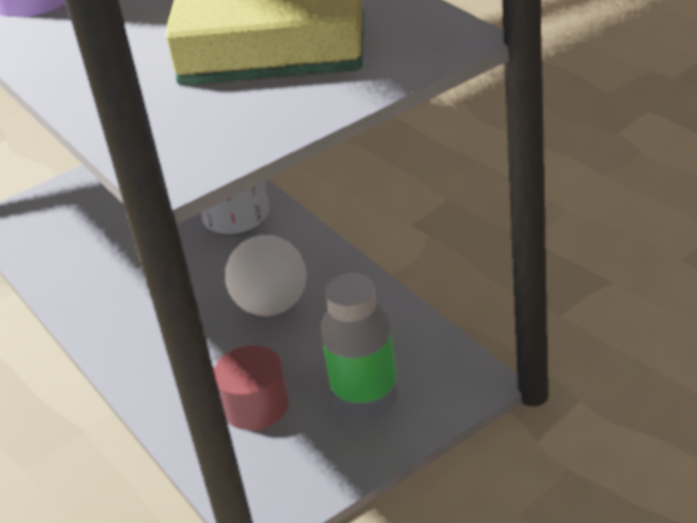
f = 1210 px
Q1. Taking depth into account, what's the distance between the ball at [265, 274] and the cylinder at [252, 387] in millimetres? Answer in JSON.
A1. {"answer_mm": 95}

Q2. Could you estimate how far the cylinder at [252, 387] is from the camera in millimetres? Answer in JSON.
A2. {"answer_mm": 762}

Q3. Under 1100 millimeters from the camera, the ball at [265, 274]? Answer in JSON.
A3. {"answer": true}

Q4. Distance from camera to the sponge at [266, 24]: does it exceed 1300 millimeters? Answer in JSON.
A4. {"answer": false}

Q5. Which lies at a shorter distance from the camera: the spot at pixel [561, 91] or the spot at pixel [390, 409]? Answer in JSON.
A5. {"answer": "spot at pixel [390, 409]"}

